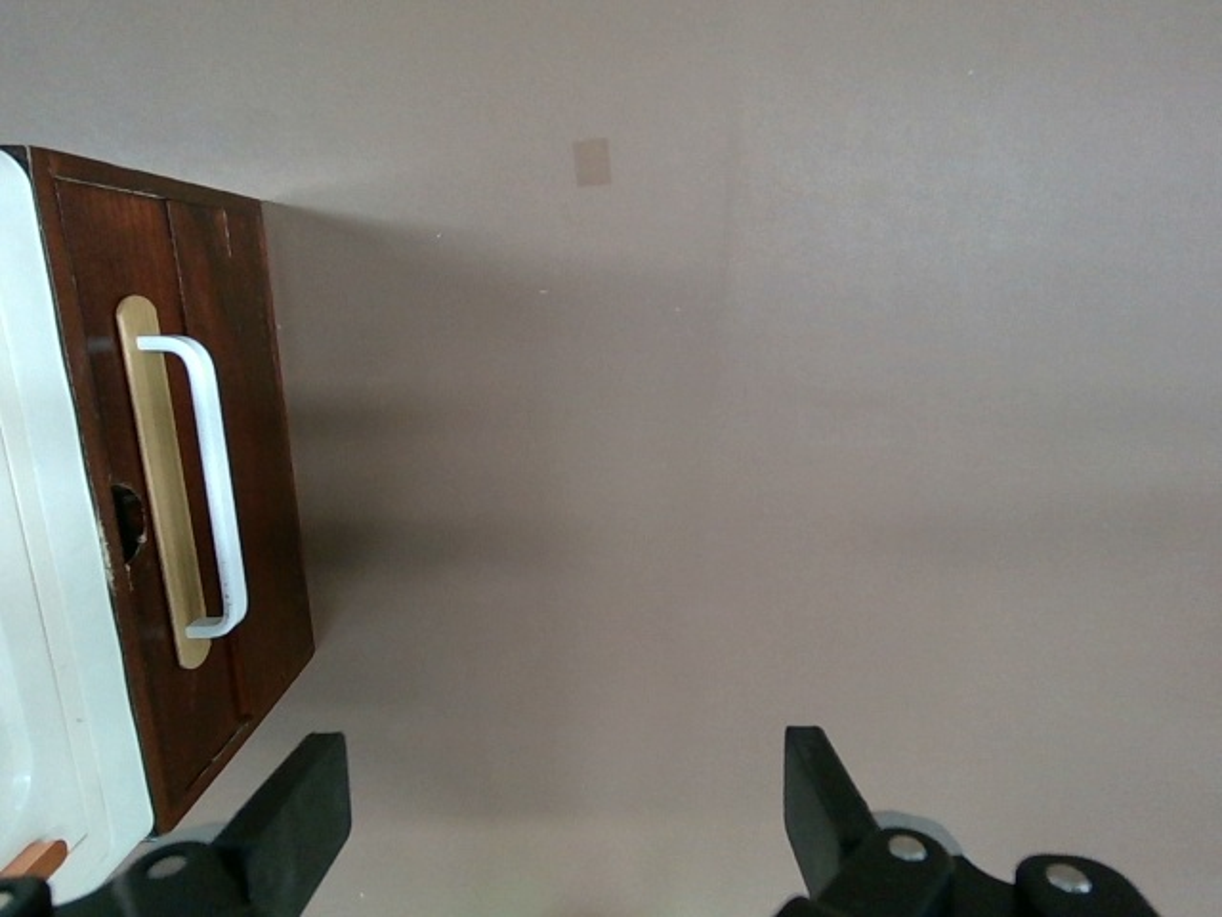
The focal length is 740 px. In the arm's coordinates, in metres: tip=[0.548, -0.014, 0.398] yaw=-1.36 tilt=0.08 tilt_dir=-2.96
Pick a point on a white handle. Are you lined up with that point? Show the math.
White handle: pixel (201, 373)
Where the gripper would land: (597, 407)
Gap right in the image ~ -0.203 m
Gap up in the image ~ 0.046 m
Image right, in the arm's axes = (cos(yaw), sin(yaw)) = (cos(-1.36), sin(-1.36)) = (0.209, -0.978)
Image up, in the arm's axes = (-sin(yaw), cos(yaw)) = (0.978, 0.209)
Move = gap right * image right + gap up * image up = -0.203 * (0.209, -0.978) + 0.046 * (0.978, 0.209) = (0.003, 0.208) m
New position = tip + move = (0.548, -0.014) + (0.003, 0.208) = (0.551, 0.194) m
Length of the move = sqrt(0.003**2 + 0.208**2) = 0.208 m
Lined up (within 0.02 m)? 0.208 >= 0.02, so no
